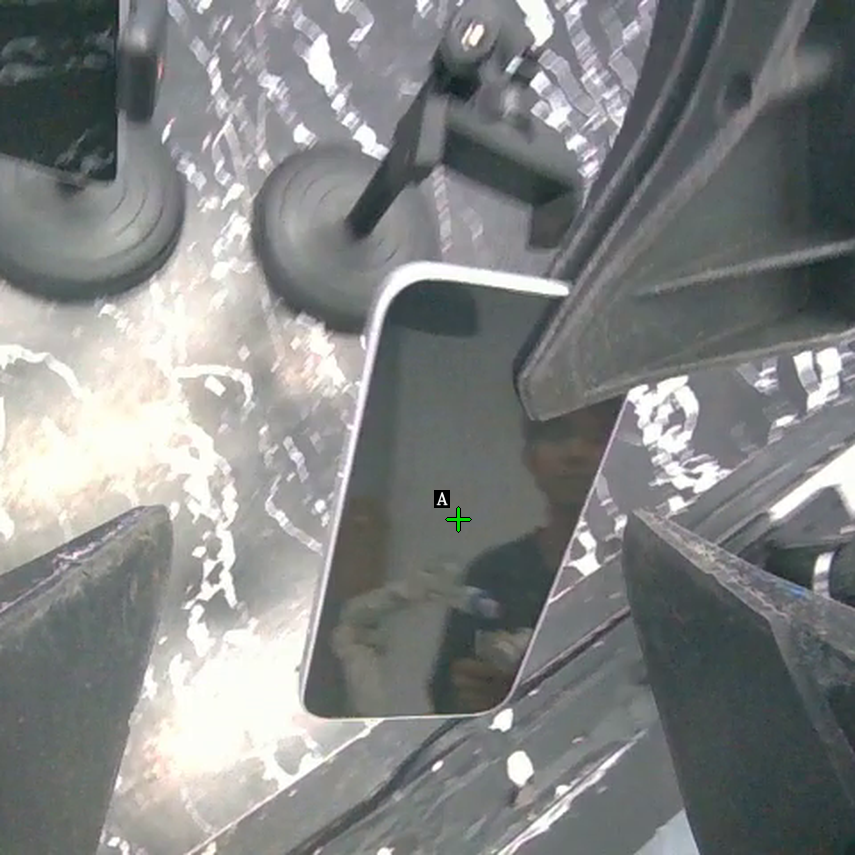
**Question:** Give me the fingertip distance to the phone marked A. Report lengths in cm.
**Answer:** 6.1 centimetres, roughly.

